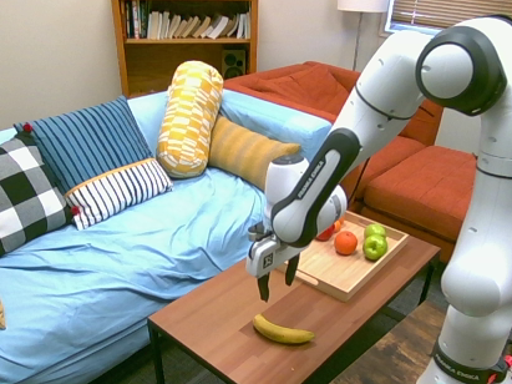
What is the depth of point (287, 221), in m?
0.926
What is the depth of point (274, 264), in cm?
112.4
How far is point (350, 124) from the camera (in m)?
0.823
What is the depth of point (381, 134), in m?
0.821
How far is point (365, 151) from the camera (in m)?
0.836
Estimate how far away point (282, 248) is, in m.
1.125
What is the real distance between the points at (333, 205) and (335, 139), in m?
0.177
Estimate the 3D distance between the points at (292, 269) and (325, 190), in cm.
37.2
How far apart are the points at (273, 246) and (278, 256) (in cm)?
4.1
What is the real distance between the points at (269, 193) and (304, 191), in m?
0.158
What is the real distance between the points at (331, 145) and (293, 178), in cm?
18.1
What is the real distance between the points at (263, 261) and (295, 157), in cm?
23.3
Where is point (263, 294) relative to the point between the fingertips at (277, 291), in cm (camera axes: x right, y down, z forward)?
-3.5, 0.7, -3.7
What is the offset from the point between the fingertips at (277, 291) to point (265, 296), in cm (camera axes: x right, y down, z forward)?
-2.9, 0.9, -4.2
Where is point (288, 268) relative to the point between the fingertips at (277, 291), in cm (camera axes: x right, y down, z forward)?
2.8, -5.5, -0.1
